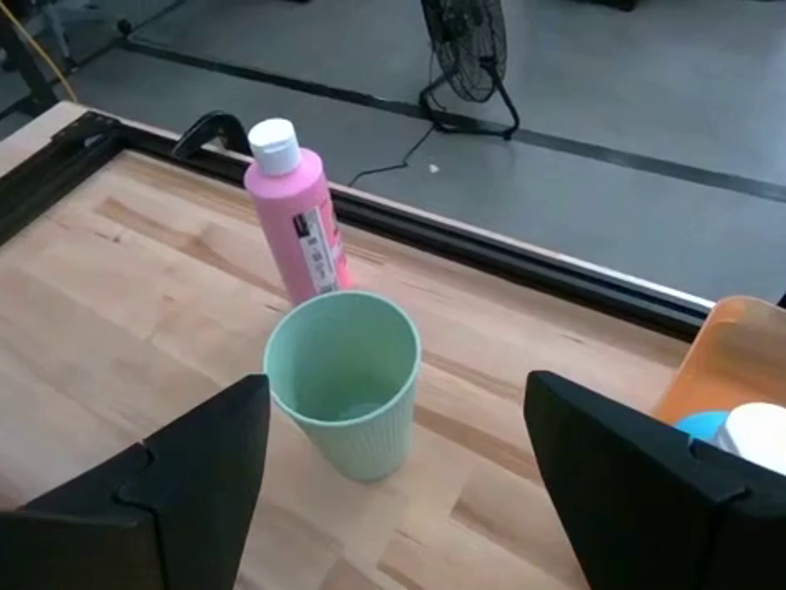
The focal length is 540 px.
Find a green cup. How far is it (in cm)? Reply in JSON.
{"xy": [343, 341], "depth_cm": 32.4}
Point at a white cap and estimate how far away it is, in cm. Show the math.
Position in the image: (273, 140)
Edge pixels: (266, 119), (283, 174)
Size in the image = √((283 - 266)² + (174 - 119)²) = 58 px
Physical size ≈ 3.3 cm
Depth = focal length × physical size / size in the image = 540 × 3.3 / 58 = 30.7 cm
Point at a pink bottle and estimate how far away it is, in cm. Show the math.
Position in the image: (284, 177)
Edge pixels: (259, 219), (329, 196)
Size in the image = √((329 - 259)² + (219 - 196)²) = 74 px
Physical size ≈ 4.6 cm
Depth = focal length × physical size / size in the image = 540 × 4.6 / 74 = 33.6 cm
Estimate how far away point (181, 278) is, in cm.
48.1
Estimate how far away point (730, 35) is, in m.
2.086
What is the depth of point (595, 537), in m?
0.081
